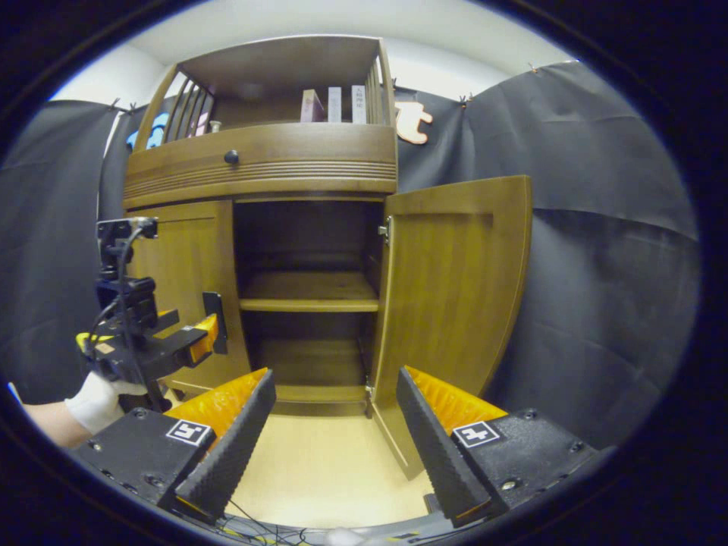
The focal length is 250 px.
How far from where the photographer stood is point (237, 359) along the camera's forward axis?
0.434 m

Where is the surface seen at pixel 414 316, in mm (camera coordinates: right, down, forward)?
(74, 71, 340)

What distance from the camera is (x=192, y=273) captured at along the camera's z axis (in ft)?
1.215

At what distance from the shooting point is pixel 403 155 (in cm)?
92.0

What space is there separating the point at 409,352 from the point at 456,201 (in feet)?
0.831

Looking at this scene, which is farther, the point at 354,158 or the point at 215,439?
the point at 354,158

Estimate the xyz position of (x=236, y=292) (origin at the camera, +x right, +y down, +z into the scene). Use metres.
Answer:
(-0.232, 0.039, 0.397)

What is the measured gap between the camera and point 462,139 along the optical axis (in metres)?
0.964

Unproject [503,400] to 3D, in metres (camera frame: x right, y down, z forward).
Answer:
(0.591, 0.571, 0.737)

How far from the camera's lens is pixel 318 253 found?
768 mm

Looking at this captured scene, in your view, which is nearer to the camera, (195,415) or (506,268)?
(195,415)

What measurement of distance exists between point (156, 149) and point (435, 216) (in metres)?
0.526

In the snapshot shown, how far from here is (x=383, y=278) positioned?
17.44 inches

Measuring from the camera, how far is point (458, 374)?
0.742ft

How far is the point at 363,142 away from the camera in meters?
0.368

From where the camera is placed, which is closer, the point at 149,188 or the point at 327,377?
the point at 149,188

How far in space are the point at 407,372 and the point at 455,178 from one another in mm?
1094

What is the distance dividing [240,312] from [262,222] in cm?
41.2

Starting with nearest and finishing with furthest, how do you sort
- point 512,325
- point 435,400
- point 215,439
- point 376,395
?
point 215,439, point 435,400, point 512,325, point 376,395

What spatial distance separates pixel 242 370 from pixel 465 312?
1.548 feet

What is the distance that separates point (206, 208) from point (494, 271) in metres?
0.436

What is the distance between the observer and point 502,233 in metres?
0.174

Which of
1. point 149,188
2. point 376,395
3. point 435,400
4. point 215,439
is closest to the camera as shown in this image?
point 215,439
